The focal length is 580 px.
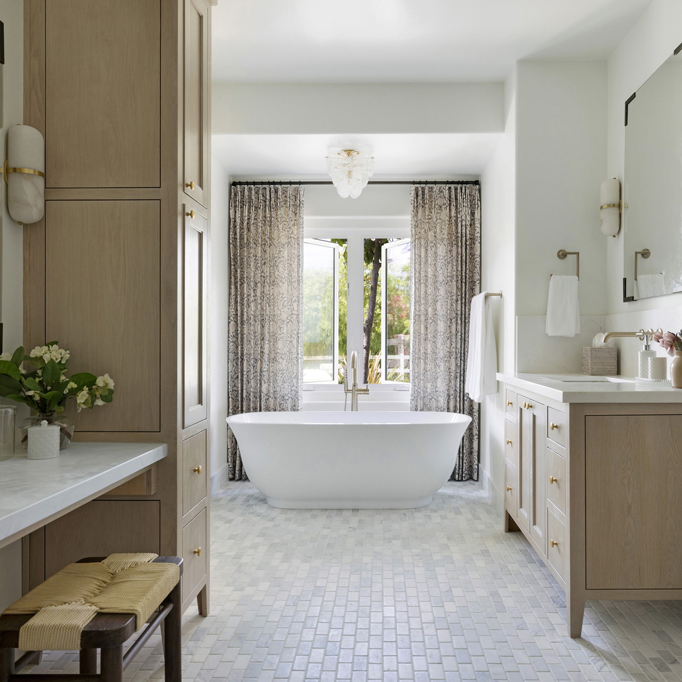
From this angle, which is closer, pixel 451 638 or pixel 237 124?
pixel 451 638

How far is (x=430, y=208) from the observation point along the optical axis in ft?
15.4

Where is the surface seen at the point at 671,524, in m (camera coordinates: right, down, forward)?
(1.24, 0.69, 2.18)

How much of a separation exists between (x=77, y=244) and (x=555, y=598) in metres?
2.41

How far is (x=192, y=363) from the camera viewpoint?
7.42 ft

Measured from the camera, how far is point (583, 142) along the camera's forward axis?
11.3ft

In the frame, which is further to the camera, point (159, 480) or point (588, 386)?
point (588, 386)

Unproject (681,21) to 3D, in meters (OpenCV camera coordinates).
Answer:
(1.53, -1.44, 2.63)

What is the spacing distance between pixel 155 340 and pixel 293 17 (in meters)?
1.99

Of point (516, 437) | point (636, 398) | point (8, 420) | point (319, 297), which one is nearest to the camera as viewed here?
point (8, 420)

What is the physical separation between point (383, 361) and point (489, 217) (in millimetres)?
1459

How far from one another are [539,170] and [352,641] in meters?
2.73

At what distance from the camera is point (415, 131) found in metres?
3.78

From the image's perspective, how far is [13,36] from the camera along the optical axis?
80.3 inches

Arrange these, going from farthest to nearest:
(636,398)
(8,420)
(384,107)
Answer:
(384,107) > (636,398) > (8,420)

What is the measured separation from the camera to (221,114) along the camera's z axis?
382 cm

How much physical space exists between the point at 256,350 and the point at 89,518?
8.76 feet

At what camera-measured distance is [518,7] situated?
2945 millimetres

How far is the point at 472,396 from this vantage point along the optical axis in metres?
4.08

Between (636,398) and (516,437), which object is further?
(516,437)

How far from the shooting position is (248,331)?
15.3ft

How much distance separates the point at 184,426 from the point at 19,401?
54 centimetres

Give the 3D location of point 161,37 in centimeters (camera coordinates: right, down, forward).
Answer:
(-63, -107, 205)
